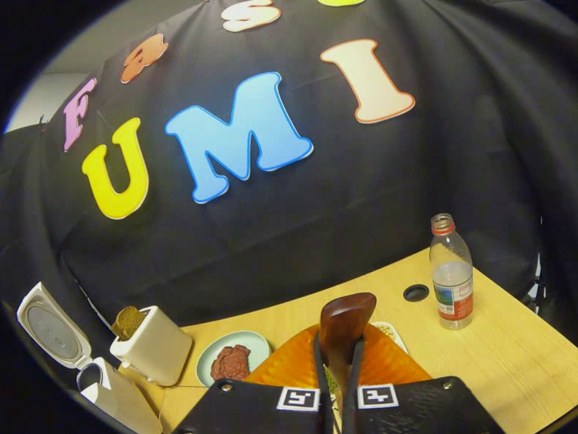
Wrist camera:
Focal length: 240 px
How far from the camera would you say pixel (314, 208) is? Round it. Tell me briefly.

59 cm, roughly.

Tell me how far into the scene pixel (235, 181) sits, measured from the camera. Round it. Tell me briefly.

I'd say 60 cm.

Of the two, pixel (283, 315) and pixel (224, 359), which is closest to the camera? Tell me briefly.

Pixel (224, 359) is closer to the camera.

